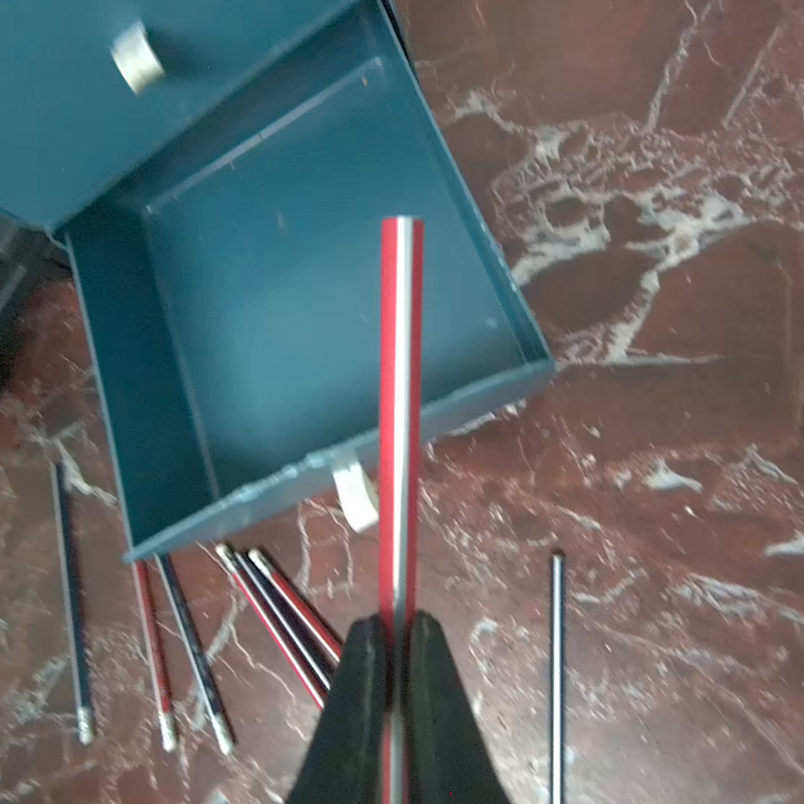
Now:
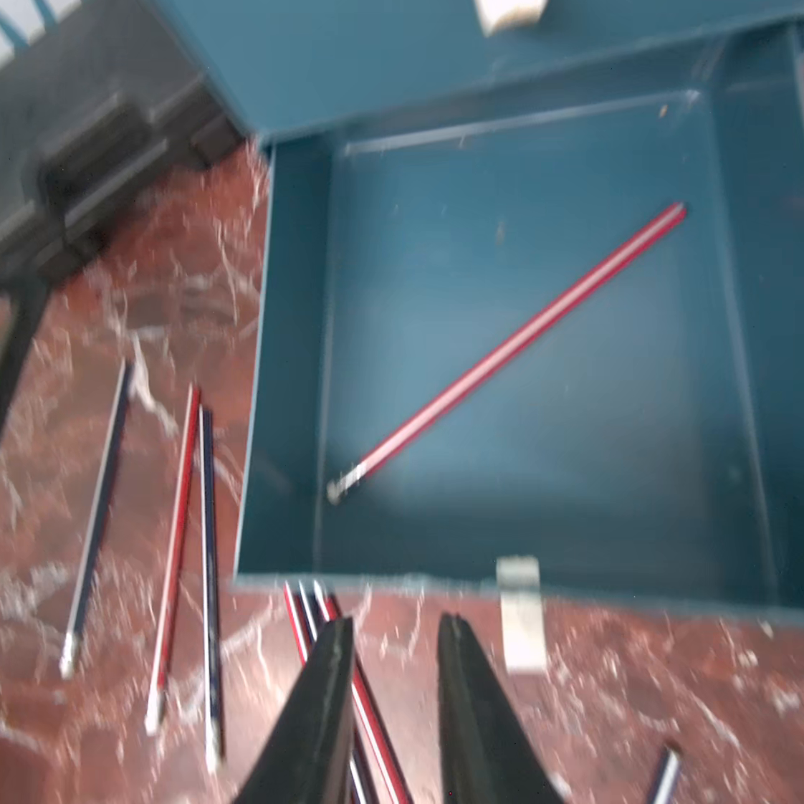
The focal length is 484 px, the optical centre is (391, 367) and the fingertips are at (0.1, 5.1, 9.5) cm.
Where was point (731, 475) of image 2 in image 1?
[489, 324]
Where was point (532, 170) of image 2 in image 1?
[291, 163]
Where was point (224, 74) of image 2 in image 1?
out of view
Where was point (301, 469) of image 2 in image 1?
[183, 465]
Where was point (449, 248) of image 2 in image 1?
[258, 248]
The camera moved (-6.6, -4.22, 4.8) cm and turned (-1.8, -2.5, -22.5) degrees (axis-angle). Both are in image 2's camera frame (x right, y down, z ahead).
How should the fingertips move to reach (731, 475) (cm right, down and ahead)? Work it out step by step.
Match in image 1: (489, 324)
Lens distortion: small
Without the rotation = (489, 324) rotated by (1.8, 2.5, 22.5) degrees = (523, 354)
Shift in x = 523 - 731 = -208 px
Pixels from centre = 523 - 391 = 132 px
Depth = (focal length · move right - pixels from centre · move ahead) / shift = (484 · (-6.6) - 132 · 4.8) / (-208) = (-3194.4 - 633.6) / (-208) = -3828 / (-208) = 18.4 cm
Right of the camera ≈ 13.0 cm
Down from the camera ≈ 3.8 cm
Offset = (right, down, depth) - fingertips = (13.0, 3.8, 18.4) - (0.1, 5.1, 9.5) = (12.9, -1.3, 8.9) cm
Between the fingers? no
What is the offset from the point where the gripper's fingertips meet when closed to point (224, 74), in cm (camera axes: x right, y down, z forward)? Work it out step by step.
Match in image 1: out of view, so can't triangulate
Estimated depth ≈ 15.7 cm
Right of the camera ≈ -5.4 cm
Down from the camera ≈ -8.9 cm
Offset = (right, down, depth) - fingertips = (-5.4, -8.9, 15.7) - (0.1, 5.1, 9.5) = (-5.5, -14.0, 6.2) cm
Between the fingers? no
